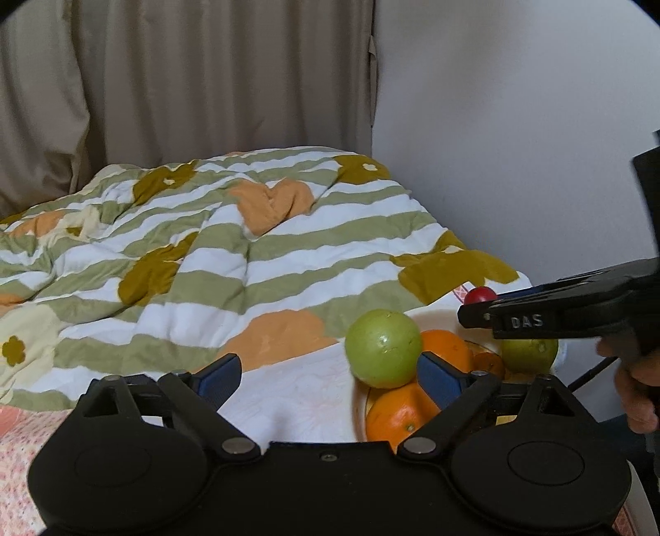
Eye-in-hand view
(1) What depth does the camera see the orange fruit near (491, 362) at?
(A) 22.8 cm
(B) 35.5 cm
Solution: (A) 22.8 cm
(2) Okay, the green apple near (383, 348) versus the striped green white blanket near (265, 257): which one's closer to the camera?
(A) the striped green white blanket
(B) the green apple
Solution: (B) the green apple
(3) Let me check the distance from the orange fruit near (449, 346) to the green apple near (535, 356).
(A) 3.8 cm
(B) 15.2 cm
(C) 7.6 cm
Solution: (C) 7.6 cm
